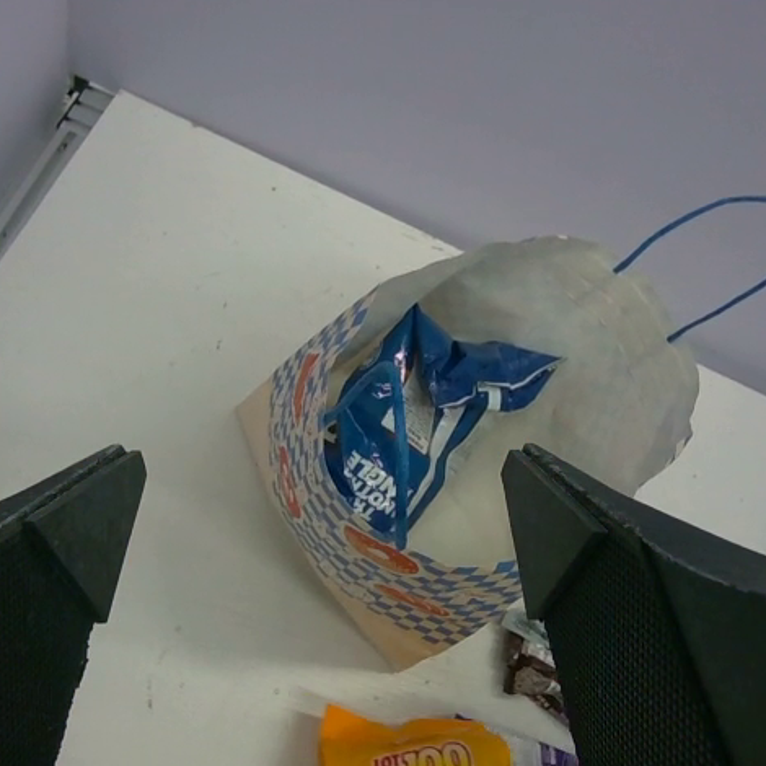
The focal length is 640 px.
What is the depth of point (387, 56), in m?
0.63
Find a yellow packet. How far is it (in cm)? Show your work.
Position in the image: (352, 742)
Endpoints: (320, 737), (501, 737)
Size in pixels = 501 - 320 = 181 px
Real size ≈ 12.8 cm
Distance from the camera = focal length × real size / size in pixels = 640 × 12.8 / 181 = 45.3 cm
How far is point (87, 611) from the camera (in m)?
0.13
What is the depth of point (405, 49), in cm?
62.0
